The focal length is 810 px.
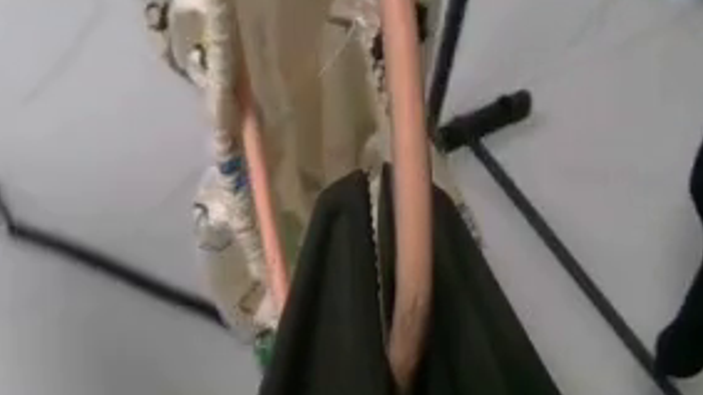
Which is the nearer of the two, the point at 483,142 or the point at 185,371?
the point at 185,371

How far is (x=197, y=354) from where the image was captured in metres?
1.09

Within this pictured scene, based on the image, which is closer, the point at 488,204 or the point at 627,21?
the point at 488,204

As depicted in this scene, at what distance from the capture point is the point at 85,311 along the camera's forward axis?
1.10 meters

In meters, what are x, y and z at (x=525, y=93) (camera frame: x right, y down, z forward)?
(0.278, -0.168, 1.319)

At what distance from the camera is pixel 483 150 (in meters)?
1.29

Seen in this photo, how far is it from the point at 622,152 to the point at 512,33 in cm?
29.2

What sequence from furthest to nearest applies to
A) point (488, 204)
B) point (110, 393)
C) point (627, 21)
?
1. point (627, 21)
2. point (488, 204)
3. point (110, 393)

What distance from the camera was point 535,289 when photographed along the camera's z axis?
3.849ft

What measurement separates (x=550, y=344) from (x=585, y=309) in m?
0.08

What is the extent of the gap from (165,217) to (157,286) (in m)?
0.12

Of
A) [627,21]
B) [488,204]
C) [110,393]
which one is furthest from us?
[627,21]

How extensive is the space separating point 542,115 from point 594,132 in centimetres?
8.8

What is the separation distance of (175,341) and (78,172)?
0.33 metres

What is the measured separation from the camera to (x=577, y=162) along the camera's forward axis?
1299mm

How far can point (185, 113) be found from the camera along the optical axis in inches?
51.24

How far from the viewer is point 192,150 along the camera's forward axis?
4.140ft

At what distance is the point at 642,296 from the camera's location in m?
1.18

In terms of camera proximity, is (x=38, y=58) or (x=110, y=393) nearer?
(x=110, y=393)

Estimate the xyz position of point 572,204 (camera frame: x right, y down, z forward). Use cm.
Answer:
(33.8, 1.2, 125.7)

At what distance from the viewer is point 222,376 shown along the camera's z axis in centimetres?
107.3

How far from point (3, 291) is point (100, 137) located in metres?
0.29

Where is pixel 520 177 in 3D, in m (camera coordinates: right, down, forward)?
(0.262, -0.031, 1.278)
